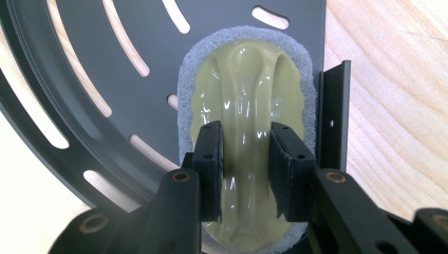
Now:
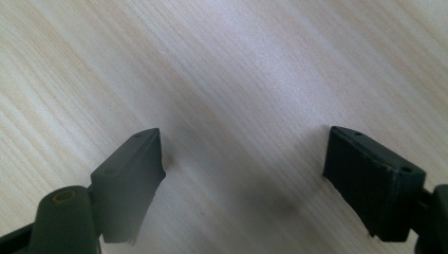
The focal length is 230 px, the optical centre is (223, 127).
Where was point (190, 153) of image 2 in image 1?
out of view
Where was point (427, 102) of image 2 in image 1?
out of view
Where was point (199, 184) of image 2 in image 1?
out of view
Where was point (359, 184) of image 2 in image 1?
on the gripper
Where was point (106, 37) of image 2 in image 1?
out of view
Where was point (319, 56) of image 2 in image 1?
out of view
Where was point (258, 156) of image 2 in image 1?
out of view
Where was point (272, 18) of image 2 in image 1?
out of view
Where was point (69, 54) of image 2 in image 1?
out of view
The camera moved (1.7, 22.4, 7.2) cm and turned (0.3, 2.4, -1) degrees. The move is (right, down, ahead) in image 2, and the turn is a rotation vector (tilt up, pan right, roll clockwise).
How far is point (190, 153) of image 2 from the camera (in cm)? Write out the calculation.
Same point in image 1: out of view, so can't triangulate
Depth by eye ≈ 10.9 cm
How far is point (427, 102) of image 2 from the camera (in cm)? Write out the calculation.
Same point in image 1: out of view, so can't triangulate
Depth by eye ≈ 10.0 cm
